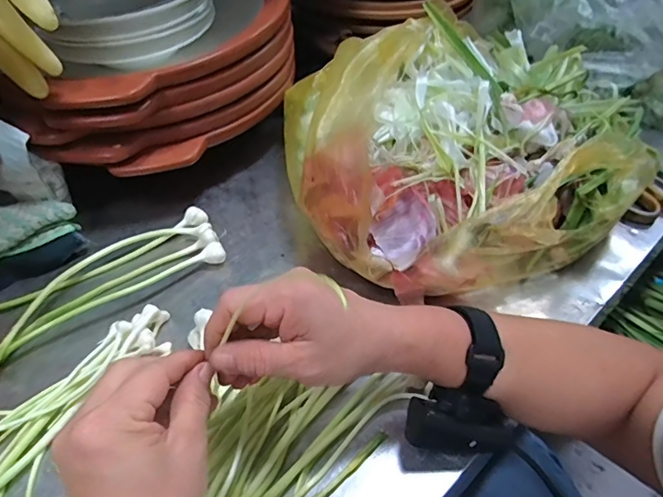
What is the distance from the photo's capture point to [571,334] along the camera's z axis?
344 mm

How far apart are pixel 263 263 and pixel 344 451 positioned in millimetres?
224

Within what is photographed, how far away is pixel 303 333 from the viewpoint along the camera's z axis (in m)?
0.275

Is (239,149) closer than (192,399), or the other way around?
(192,399)

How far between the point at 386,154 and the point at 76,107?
0.308 metres

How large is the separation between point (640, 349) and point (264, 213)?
15.63 inches

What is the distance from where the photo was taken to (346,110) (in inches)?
18.33

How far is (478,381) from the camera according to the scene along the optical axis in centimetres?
31.1

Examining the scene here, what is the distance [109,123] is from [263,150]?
20.8 cm

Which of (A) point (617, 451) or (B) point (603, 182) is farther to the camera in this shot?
(B) point (603, 182)

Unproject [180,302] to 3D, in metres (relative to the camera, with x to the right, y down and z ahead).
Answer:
(-0.151, 0.056, 0.472)

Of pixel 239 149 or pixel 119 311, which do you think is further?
pixel 239 149

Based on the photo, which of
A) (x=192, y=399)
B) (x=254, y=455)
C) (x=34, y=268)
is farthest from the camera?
(x=34, y=268)

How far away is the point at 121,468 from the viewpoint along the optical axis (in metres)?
0.211

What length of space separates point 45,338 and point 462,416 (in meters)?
0.375

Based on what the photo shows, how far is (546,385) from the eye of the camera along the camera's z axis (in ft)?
1.020

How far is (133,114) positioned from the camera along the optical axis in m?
0.495

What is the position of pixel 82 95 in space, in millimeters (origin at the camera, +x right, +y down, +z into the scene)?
(-244, -148, 479)

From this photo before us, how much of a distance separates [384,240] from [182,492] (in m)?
0.270

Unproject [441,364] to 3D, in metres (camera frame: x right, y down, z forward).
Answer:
(0.072, 0.077, 0.304)

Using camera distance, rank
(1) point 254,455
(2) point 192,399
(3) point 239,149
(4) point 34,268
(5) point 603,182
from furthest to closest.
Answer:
1. (3) point 239,149
2. (4) point 34,268
3. (5) point 603,182
4. (1) point 254,455
5. (2) point 192,399

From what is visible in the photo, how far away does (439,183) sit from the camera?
1.482 ft

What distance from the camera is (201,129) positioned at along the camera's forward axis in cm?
54.6
